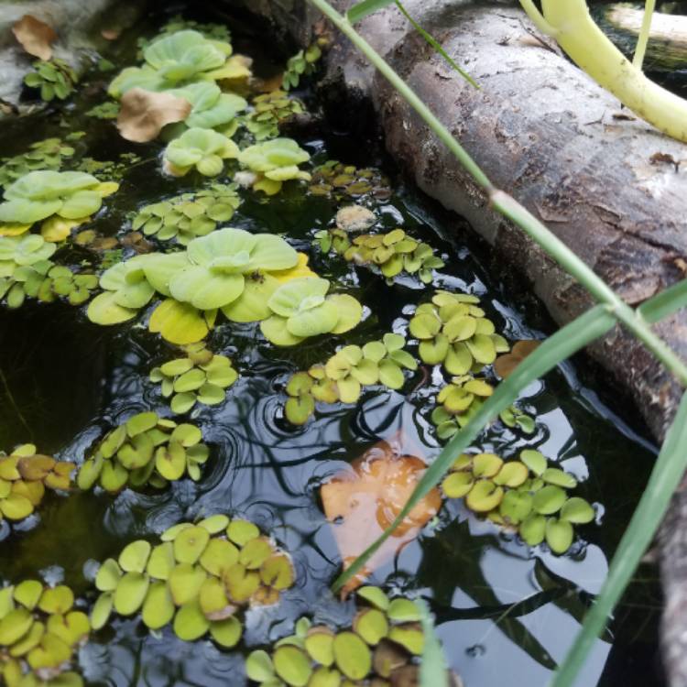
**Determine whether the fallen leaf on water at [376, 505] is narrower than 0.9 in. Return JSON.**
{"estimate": false}

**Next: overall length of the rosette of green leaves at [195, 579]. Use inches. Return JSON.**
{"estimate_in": 2.8}

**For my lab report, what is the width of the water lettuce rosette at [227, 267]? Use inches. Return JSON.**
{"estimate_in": 2.4}

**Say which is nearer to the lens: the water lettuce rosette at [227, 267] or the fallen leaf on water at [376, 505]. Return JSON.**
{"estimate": "fallen leaf on water"}

